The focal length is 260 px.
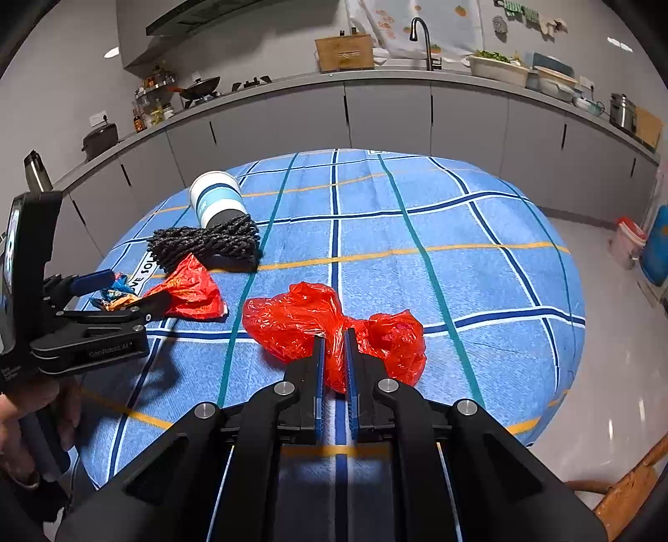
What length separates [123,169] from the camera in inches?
41.73

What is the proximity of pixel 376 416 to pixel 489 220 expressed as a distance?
0.243 metres

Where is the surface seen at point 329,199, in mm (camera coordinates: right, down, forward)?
(-2, -94, 317)

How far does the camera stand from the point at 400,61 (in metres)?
1.237

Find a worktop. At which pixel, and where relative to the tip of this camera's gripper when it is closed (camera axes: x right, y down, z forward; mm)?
(376, 79), offset (218, -970, 840)

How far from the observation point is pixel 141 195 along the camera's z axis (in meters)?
1.249

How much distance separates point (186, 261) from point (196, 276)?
0.023 meters

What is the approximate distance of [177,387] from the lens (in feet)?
0.488

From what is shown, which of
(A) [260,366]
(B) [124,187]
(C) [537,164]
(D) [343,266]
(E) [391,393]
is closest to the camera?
(E) [391,393]

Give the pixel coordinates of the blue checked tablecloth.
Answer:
[459, 250]

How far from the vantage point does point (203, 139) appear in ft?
4.421

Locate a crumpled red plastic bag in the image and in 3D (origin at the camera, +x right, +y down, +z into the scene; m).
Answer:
[292, 321], at (-0.019, 0.025, 0.131)

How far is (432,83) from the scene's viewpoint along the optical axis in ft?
3.002

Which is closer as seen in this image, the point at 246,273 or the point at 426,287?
the point at 426,287

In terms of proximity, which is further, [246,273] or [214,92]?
[214,92]

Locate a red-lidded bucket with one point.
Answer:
(628, 242)

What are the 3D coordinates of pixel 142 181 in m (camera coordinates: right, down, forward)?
(-1.186, -0.584, 1.235)

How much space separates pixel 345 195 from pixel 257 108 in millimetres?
1252

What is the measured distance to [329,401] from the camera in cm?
13.2

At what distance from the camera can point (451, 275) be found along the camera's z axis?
18.9 centimetres

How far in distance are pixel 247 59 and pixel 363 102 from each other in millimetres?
1124

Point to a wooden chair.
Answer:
[626,496]
